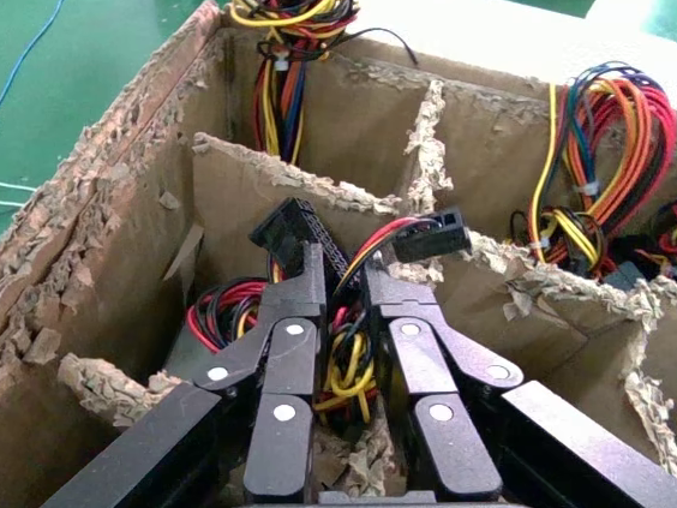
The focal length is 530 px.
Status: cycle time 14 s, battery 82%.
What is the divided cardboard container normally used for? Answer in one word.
Storage
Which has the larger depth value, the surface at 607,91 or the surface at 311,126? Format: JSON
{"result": "surface at 311,126"}
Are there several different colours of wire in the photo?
Yes, the wires come in several different colours.
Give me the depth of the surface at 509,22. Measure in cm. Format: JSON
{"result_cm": 85.8}
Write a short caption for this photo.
A black robotic gripper reaches into a worn, divided cardboard box holding bundles of colourful wires.
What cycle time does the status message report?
The status message reports a cycle time of 14 s.
